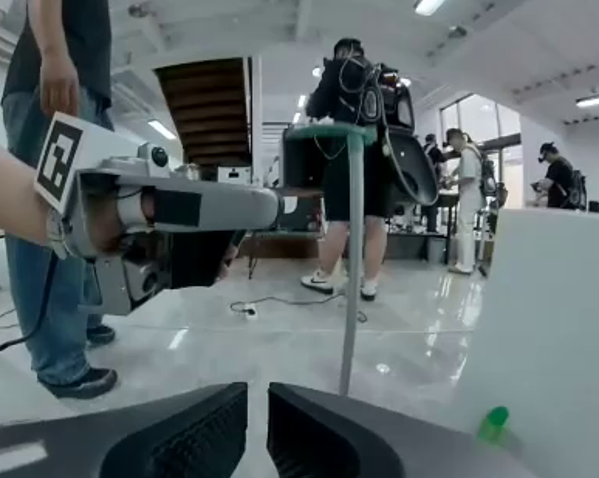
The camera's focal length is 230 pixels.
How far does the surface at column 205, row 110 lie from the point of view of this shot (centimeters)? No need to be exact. 346 centimeters
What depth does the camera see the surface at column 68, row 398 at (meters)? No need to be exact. 0.41 meters
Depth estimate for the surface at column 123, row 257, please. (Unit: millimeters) 143 millimeters
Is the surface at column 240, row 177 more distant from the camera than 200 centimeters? yes
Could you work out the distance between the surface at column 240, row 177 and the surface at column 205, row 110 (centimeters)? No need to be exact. 134 centimeters
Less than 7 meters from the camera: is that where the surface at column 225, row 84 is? yes
